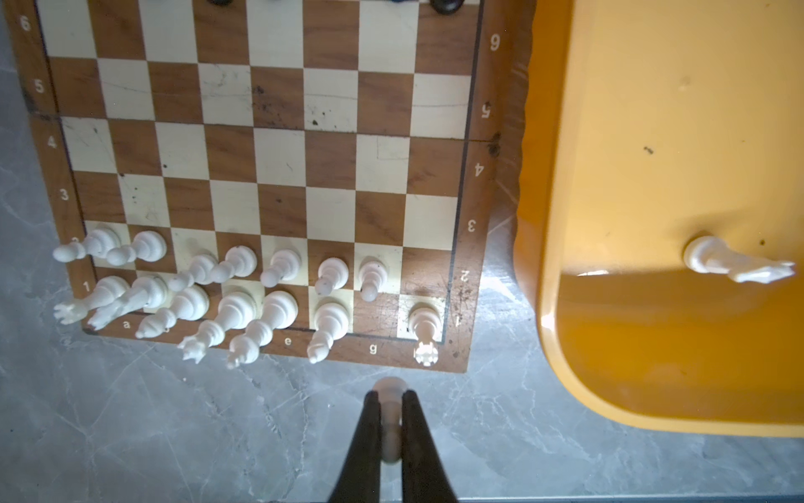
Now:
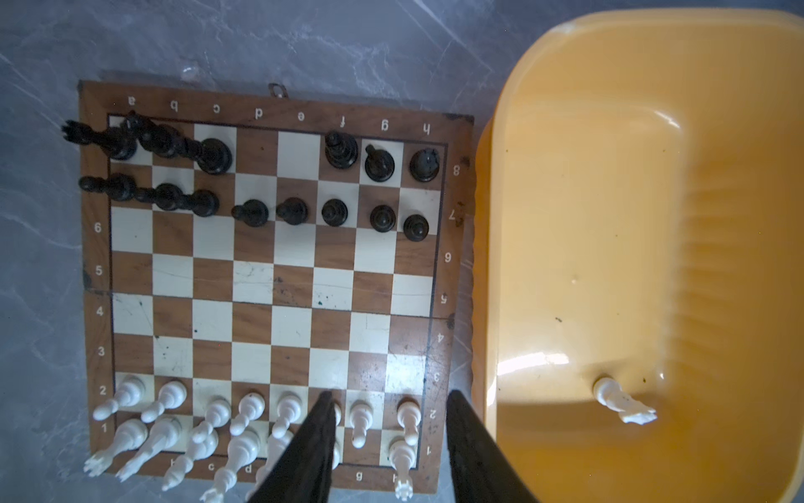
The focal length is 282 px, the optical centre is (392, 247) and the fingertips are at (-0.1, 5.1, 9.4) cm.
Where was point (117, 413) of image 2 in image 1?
[95, 268]
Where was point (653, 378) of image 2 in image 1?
[776, 240]
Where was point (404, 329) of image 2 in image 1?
[429, 158]
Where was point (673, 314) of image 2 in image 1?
out of view
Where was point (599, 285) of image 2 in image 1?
[724, 93]
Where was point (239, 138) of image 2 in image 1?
out of view
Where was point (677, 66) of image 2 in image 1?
out of view
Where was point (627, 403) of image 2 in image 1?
[742, 260]
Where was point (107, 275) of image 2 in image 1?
[50, 92]
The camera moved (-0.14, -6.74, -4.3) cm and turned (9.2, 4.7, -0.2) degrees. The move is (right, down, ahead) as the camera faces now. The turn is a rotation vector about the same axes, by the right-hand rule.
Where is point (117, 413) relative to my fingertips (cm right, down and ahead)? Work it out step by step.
Same point in image 1: (95, 268)
Lens distortion: small, but non-square pixels can throw off triangulation
Estimated depth ≈ 18.9 cm
Right of the camera ≈ -18.5 cm
Down from the camera ≈ 10.5 cm
Offset = (right, down, depth) - fingertips = (-18.5, 10.5, 18.9) - (-0.1, 5.1, 9.4) = (-18.4, 5.4, 9.5) cm
Between the fingers? no
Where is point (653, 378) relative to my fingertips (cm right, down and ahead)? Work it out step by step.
Same point in image 1: (776, 240)
Lens distortion: small, but non-square pixels can throw off triangulation
Estimated depth ≈ 20.2 cm
Right of the camera ≈ 18.8 cm
Down from the camera ≈ 8.8 cm
Offset = (right, down, depth) - fingertips = (18.8, 8.8, 20.2) - (-0.1, 5.1, 9.4) = (18.9, 3.7, 10.8) cm
Between the fingers? no
